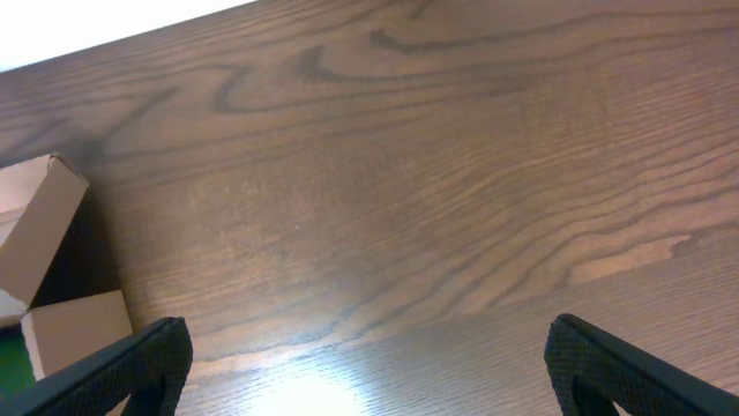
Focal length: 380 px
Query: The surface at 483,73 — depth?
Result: 36.3 centimetres
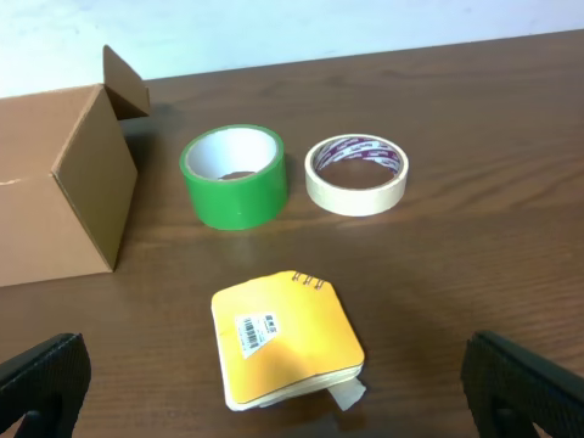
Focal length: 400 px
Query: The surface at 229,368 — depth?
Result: 22.4 centimetres
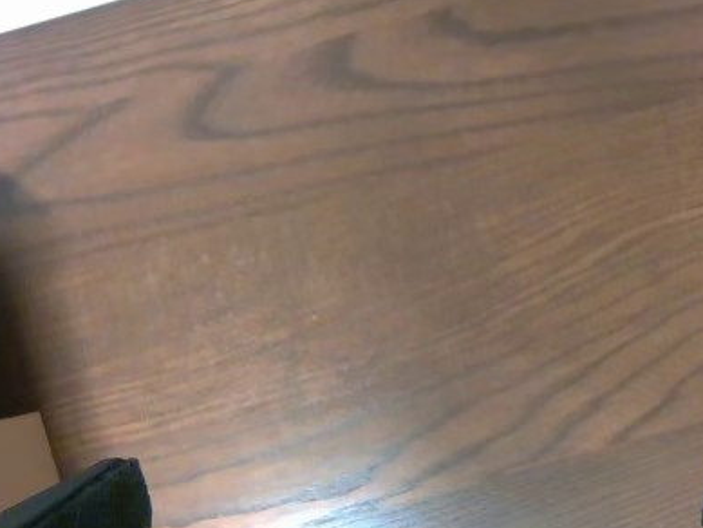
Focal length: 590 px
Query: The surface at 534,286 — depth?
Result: 34.3 centimetres
